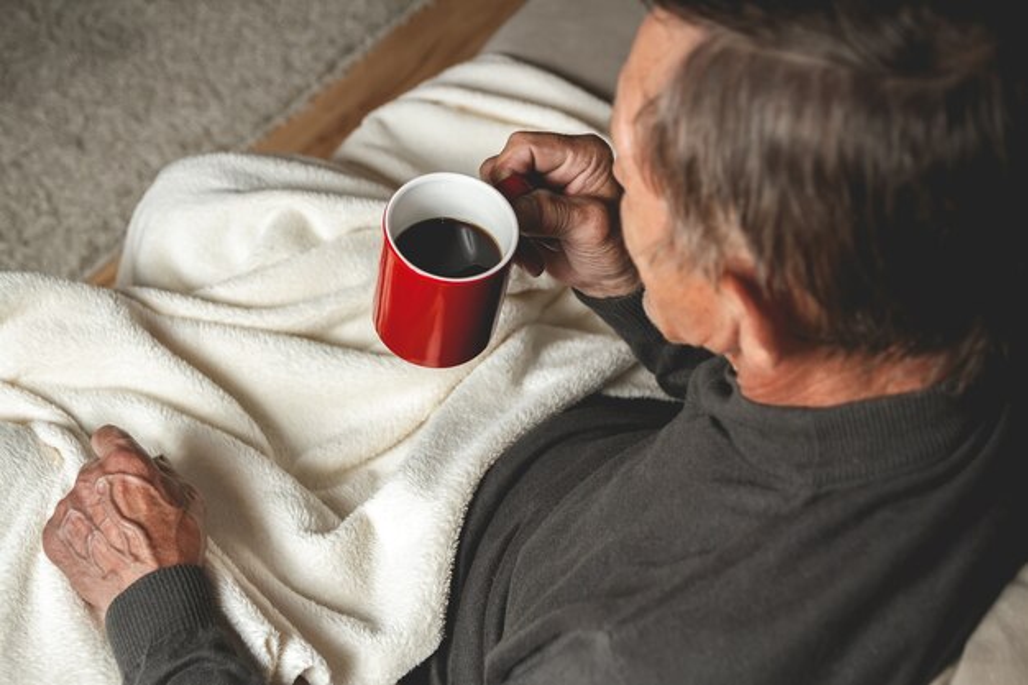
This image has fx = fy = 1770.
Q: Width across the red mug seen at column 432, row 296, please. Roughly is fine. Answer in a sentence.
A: The red mug seen at column 432, row 296 measures 75 millimeters across.
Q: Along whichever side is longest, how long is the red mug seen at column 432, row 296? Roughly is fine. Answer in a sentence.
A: Based on the photo, the length of the red mug seen at column 432, row 296 is estimated at 113 millimeters.
